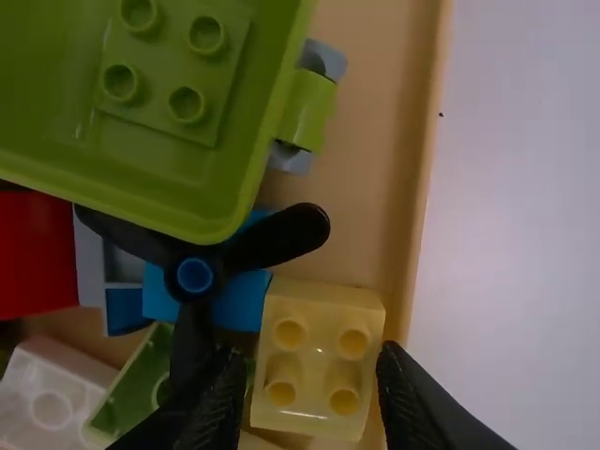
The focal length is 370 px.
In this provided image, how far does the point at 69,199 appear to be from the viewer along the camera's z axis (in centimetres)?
6.9

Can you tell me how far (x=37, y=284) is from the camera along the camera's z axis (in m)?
0.093

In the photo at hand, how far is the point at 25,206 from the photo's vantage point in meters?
0.090

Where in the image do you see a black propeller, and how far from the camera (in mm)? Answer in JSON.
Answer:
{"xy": [286, 233], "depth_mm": 85}

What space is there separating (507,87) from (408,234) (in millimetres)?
51

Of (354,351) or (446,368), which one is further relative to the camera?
(446,368)

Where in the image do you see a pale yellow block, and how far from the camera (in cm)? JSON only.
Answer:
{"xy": [316, 360], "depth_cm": 9.4}

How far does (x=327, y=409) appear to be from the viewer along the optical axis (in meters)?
0.095

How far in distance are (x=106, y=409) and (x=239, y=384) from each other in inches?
1.55

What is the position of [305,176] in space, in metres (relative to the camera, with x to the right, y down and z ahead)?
(-0.001, -0.015, 0.109)

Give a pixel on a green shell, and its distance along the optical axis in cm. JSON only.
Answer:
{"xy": [160, 155], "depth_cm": 8.3}

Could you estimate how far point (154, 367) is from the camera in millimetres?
101

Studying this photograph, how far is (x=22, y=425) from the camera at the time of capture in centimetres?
10.9

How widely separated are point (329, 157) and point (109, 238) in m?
0.062

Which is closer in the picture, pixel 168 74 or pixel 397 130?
pixel 168 74

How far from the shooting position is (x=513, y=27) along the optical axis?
3.99 inches

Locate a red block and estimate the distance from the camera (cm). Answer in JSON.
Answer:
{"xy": [37, 254], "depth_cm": 9.3}

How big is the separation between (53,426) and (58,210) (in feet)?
0.218

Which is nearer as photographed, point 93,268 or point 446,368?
point 93,268

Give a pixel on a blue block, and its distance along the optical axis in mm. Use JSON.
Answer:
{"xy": [245, 300], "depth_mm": 93}

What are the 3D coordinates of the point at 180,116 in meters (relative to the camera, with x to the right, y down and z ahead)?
(-0.029, -0.025, 0.082)

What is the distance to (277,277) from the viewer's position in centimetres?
10.8
